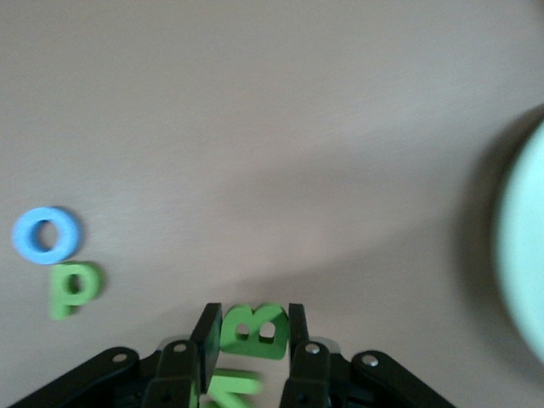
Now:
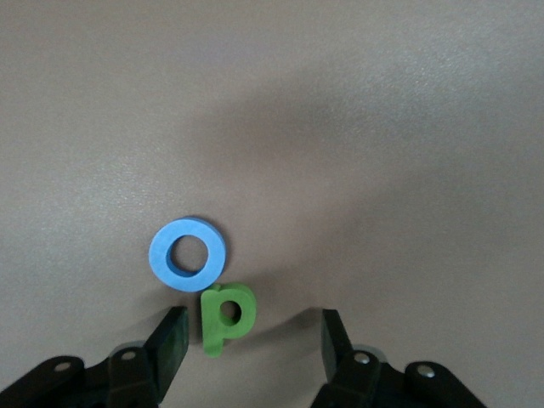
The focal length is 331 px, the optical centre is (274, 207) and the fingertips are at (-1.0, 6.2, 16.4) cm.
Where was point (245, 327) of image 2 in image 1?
[85, 296]
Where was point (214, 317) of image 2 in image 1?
[58, 286]
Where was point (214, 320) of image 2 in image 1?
[58, 289]
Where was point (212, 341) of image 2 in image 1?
[57, 306]
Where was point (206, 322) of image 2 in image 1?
[53, 290]
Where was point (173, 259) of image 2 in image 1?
[35, 239]
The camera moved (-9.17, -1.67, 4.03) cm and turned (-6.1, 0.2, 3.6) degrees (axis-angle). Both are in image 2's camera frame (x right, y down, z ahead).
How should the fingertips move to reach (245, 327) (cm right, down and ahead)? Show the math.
In image 1: (85, 296)
Lens distortion: small
With the camera's turn undone = (85, 296) rotated by (6.1, -0.2, -3.6) degrees = (93, 271)
Shift in x = 93 − 245 = -152 px
Pixels from centre = 93 − 274 = -181 px
Depth = (focal length × move right − pixels from centre × move ahead) ÷ shift = (331 × (-9.17) − (-181) × 4.03) ÷ (-152) = (-3035.27 − (-729.43)) ÷ (-152) = -2305.84 ÷ (-152) = 15.2 cm
Right of the camera = (x − centre x) × depth ÷ focal length = (245 − 274) × 15.2 ÷ 331 = -1.3 cm
Down from the camera = (y − centre y) × depth ÷ focal length = (327 − 207) × 15.2 ÷ 331 = 5.5 cm
Offset = (right, down, depth) − fingertips = (-1.3, 5.5, 15.2) − (-1.0, 6.2, 16.4) = (-0.3, -0.7, -1.2) cm
Between the fingers? yes
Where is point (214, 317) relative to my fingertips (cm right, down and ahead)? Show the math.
In image 1: (58, 286)
Lens distortion: small
With the camera's turn undone = (58, 286) rotated by (6.1, -0.2, -3.6) degrees = (65, 263)
Shift in x = 65 − 214 = -149 px
Pixels from centre = 65 − 274 = -209 px
Depth = (focal length × move right − pixels from centre × move ahead) ÷ shift = (331 × (-9.17) − (-209) × 4.03) ÷ (-149) = (-3035.27 − (-842.27)) ÷ (-149) = -2193 ÷ (-149) = 14.7 cm
Right of the camera = (x − centre x) × depth ÷ focal length = (214 − 274) × 14.7 ÷ 331 = -2.7 cm
Down from the camera = (y − centre y) × depth ÷ focal length = (317 − 207) × 14.7 ÷ 331 = 4.9 cm
Offset = (right, down, depth) − fingertips = (-2.7, 4.9, 14.7) − (-1.0, 6.2, 16.4) = (-1.7, -1.3, -1.7) cm
Between the fingers? maybe
